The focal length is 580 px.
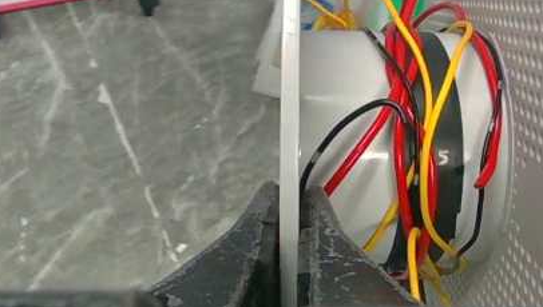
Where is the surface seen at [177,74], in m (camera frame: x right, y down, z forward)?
(-0.094, -0.081, 0.592)

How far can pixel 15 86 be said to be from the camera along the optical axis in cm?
54.1

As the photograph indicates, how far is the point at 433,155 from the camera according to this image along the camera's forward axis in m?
0.151

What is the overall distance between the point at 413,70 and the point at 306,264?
8.5 centimetres

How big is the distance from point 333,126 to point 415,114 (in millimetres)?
23

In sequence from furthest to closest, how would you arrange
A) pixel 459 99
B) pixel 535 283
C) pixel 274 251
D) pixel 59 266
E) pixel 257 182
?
pixel 257 182
pixel 59 266
pixel 459 99
pixel 535 283
pixel 274 251

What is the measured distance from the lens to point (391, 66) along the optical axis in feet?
0.528

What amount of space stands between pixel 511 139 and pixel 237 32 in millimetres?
515

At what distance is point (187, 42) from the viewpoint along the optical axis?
61.2 centimetres

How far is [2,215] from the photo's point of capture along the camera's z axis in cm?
49.1

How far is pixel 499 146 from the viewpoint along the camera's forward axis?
0.148 m

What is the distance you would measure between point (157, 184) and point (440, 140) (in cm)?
41.3

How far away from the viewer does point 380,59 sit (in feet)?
0.541

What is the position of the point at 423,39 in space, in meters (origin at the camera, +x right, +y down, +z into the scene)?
(0.045, -0.034, 0.166)

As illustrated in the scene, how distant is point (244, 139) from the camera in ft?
1.901

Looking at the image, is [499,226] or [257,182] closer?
[499,226]

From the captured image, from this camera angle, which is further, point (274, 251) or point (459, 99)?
point (459, 99)

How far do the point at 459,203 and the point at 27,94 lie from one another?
0.477m

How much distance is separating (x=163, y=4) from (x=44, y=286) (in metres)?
0.310

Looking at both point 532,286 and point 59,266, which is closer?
point 532,286

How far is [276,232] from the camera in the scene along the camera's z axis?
10.9 centimetres

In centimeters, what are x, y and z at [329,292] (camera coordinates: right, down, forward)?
(0.8, 1.9, 8.0)

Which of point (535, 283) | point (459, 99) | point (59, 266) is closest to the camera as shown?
point (535, 283)
